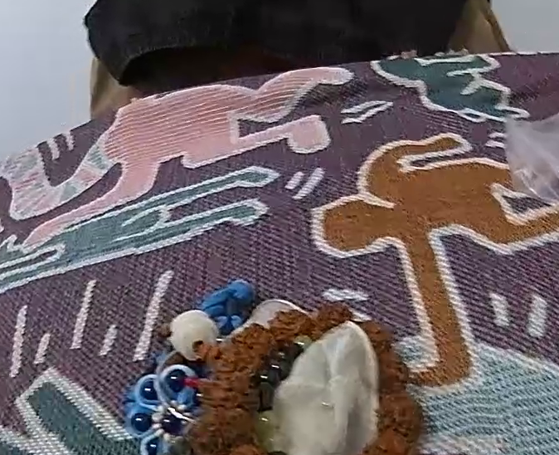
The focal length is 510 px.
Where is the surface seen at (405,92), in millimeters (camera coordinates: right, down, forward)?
(100, -108, 385)

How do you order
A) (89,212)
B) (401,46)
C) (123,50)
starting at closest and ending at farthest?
1. (89,212)
2. (401,46)
3. (123,50)

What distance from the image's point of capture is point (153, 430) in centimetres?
18.0

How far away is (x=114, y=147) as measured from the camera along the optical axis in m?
0.419

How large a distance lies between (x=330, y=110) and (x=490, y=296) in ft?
0.728

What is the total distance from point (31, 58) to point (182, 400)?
171.6 cm

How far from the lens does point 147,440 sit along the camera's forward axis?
0.179 meters

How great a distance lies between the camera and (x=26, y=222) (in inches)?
14.94

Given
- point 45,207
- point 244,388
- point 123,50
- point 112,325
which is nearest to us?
point 244,388

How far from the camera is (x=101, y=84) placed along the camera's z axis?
0.605 m

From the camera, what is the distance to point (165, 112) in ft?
1.381

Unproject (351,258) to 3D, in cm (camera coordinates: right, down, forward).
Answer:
(3.6, 1.5, 25.3)

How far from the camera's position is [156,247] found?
0.980 ft

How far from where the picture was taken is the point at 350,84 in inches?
15.69

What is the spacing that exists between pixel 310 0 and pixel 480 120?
0.299m

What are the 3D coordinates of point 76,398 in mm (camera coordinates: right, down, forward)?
(-94, 79, 216)

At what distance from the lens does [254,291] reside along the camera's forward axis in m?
0.247

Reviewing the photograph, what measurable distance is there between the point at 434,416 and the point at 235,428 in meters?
0.075

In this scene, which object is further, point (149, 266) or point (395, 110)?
point (395, 110)

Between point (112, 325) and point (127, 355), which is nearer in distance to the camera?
point (127, 355)

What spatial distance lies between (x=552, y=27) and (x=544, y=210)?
113.2cm

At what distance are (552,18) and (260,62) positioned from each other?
3.034ft

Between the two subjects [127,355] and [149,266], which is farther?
[149,266]
